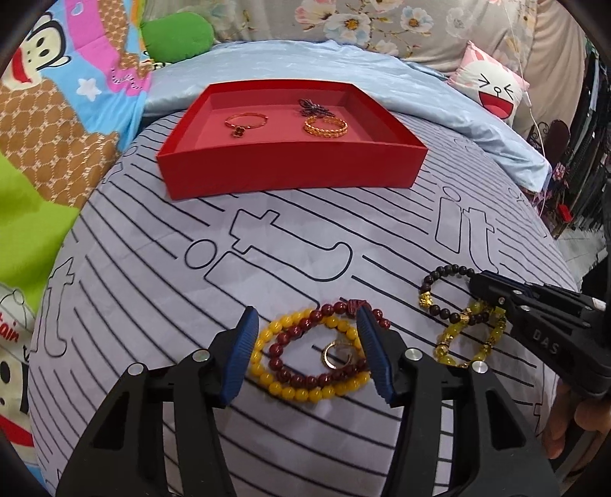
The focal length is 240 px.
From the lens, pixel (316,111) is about 310 mm away.
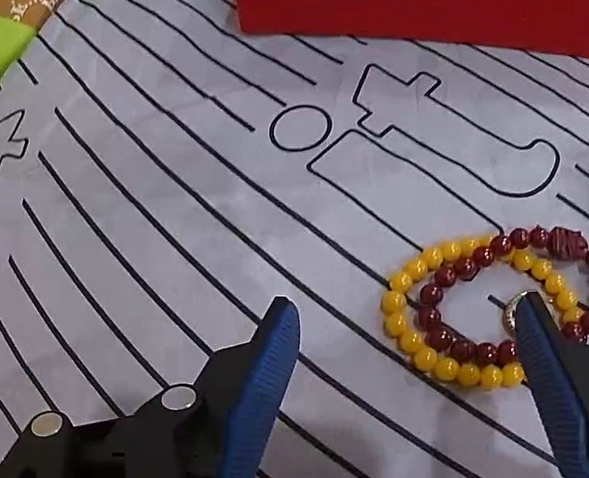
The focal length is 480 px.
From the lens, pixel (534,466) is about 124 mm away.
